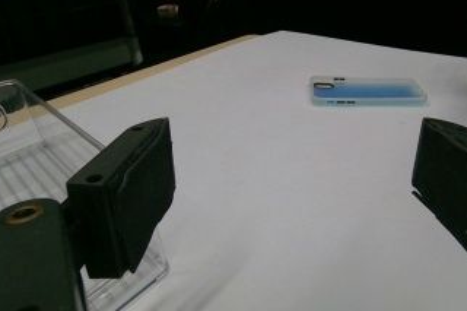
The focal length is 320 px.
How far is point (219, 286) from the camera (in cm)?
19.9
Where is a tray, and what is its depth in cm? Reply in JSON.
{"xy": [29, 173], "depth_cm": 30.3}
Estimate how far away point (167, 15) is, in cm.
200.7
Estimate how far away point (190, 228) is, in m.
0.240
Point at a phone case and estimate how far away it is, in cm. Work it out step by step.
Position in the image: (368, 91)
Endpoints: (310, 91), (423, 91)
Span in pixels = 423 − 310 = 113 px
Actual span ≈ 15.4 cm
Depth = focal length × actual span / span in pixels = 320 × 15.4 / 113 = 43.6 cm
